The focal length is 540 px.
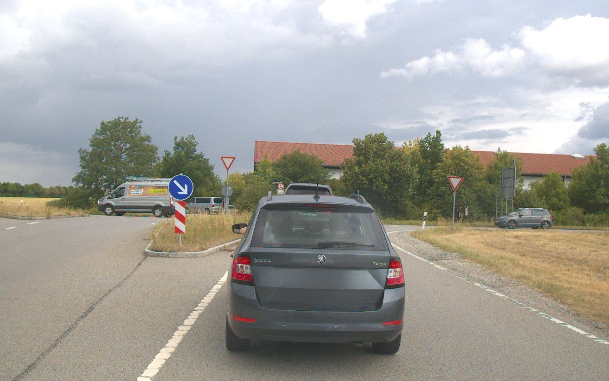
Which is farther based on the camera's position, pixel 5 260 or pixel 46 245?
pixel 46 245

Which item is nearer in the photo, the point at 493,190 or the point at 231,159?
the point at 231,159

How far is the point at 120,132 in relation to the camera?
51175mm

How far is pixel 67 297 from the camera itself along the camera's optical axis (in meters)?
7.47

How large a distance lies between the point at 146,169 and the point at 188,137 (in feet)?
62.2

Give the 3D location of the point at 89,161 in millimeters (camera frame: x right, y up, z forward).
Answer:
(-20141, 2632, 50313)

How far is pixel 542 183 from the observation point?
57.8 metres

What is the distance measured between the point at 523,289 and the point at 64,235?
13902 mm

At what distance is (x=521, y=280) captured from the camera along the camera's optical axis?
1061 centimetres

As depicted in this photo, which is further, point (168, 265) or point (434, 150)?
point (434, 150)

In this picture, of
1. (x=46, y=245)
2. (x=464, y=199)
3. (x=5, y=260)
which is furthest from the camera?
(x=464, y=199)

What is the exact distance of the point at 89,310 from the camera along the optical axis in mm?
6639

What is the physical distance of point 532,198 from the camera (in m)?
52.4

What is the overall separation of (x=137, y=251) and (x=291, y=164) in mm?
45712

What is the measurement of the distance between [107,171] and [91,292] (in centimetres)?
4289

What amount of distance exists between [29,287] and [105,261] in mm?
2919

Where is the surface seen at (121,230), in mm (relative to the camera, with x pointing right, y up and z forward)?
(-6927, -1439, 20388)

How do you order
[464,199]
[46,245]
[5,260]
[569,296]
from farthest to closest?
[464,199] > [46,245] > [5,260] > [569,296]

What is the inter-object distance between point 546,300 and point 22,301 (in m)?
7.66

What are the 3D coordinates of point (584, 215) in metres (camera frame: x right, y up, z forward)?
(27.87, -2.32, 53.61)

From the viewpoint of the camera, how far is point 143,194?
38.4 metres

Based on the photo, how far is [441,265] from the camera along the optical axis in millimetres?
12734

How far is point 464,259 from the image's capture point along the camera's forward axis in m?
14.4
